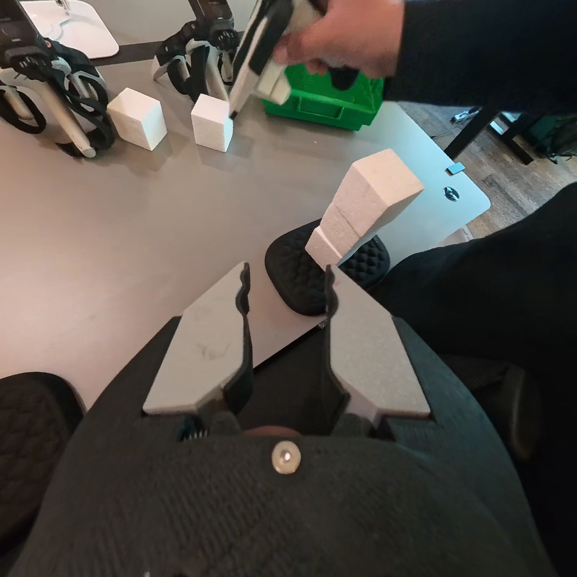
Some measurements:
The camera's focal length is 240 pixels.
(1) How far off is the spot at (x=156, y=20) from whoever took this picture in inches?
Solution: 19.1 inches
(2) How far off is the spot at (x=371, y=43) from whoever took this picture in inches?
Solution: 9.5 inches
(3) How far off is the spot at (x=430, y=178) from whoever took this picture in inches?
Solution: 18.8 inches
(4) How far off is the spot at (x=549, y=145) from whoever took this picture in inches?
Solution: 76.2 inches
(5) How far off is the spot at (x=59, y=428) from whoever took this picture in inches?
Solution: 8.8 inches
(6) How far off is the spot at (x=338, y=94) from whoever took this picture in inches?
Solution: 20.2 inches
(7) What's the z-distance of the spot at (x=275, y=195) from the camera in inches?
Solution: 15.3 inches
